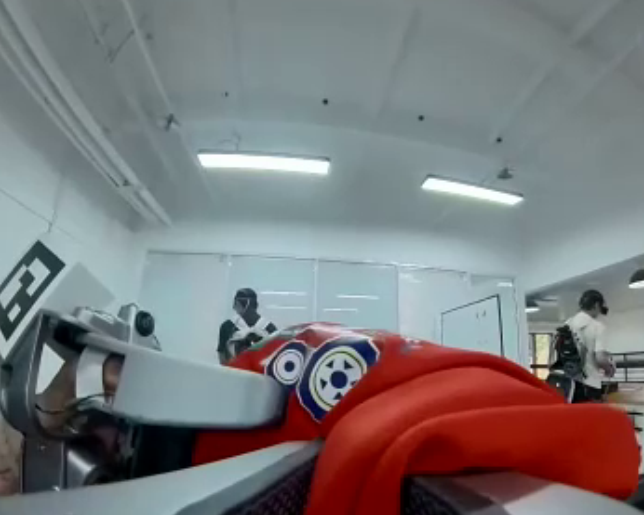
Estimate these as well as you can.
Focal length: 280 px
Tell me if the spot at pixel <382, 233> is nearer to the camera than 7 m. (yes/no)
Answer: yes
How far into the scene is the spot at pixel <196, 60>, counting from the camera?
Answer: 253.4 cm
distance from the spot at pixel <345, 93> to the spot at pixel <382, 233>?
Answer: 190.6 cm
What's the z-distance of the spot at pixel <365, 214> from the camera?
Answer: 404.9 cm
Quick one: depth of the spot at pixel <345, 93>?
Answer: 290.6 cm
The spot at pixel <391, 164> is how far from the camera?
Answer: 366.1 cm
